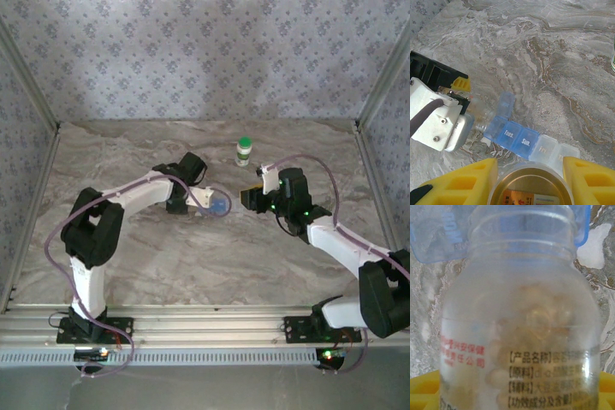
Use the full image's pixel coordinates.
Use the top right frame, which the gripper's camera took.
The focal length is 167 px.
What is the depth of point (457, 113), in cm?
16.6
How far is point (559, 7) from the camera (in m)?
0.411
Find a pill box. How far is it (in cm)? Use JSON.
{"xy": [519, 138], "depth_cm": 24.3}
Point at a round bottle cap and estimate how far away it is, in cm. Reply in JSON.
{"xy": [529, 188], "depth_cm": 7.3}
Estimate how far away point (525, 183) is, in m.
0.074
